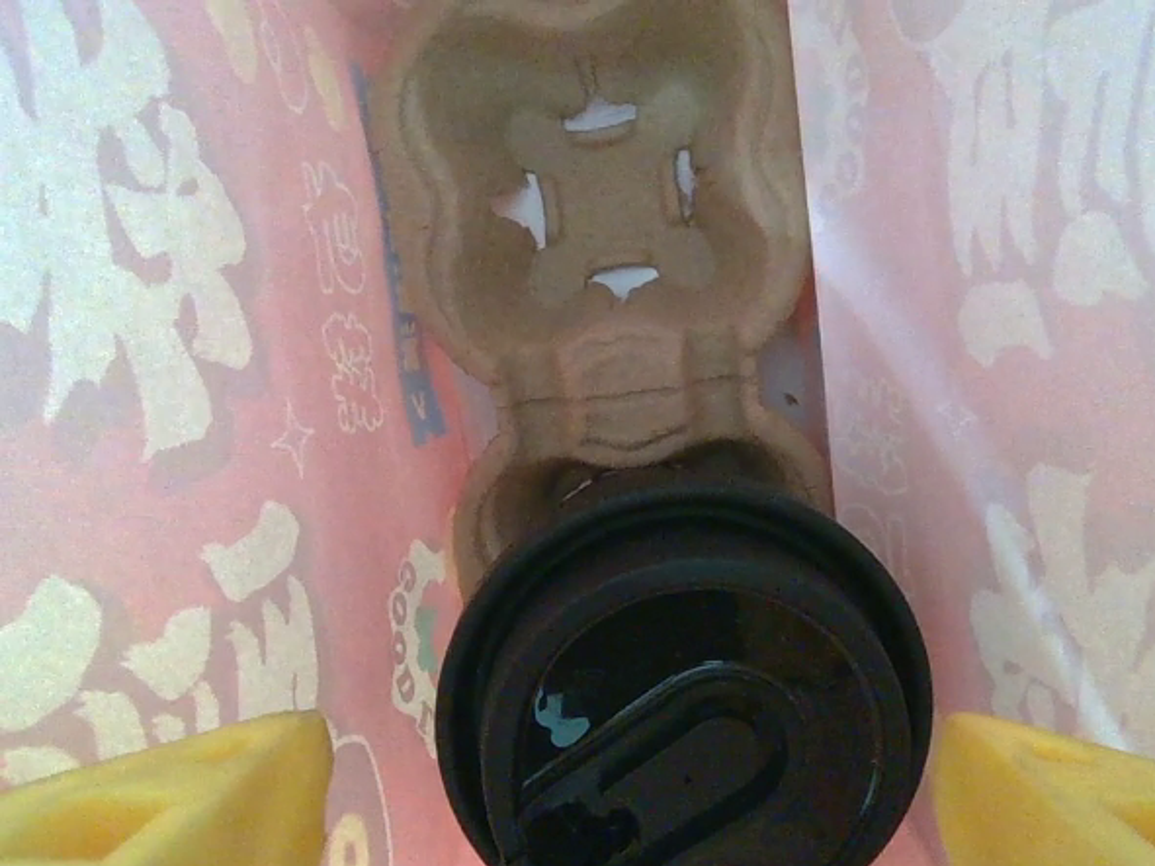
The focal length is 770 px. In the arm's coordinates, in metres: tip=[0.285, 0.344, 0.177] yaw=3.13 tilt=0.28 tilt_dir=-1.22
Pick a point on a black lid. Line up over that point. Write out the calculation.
Black lid: at (686, 724)
Where the gripper would land: (654, 650)
Gap right in the picture: about 0.005 m
Gap up in the picture: about -0.012 m
Picture right, in the arm's axes = (cos(yaw), sin(yaw)) = (cos(3.13), sin(3.13)) = (-1.000, 0.012)
Picture up, in the arm's axes = (-sin(yaw), cos(yaw)) = (-0.012, -1.000)
Move = gap right * picture right + gap up * picture up = 0.005 * (-1.000, 0.012) + (-0.012) * (-0.012, -1.000) = (-0.005, 0.012) m
New position = tip + move = (0.285, 0.344) + (-0.005, 0.012) = (0.280, 0.356) m
Distance to move = sqrt((-0.005)^2 + 0.012^2) = 0.013 m
Already lined up (within 0.02 m)? 0.013 < 0.02, so yes
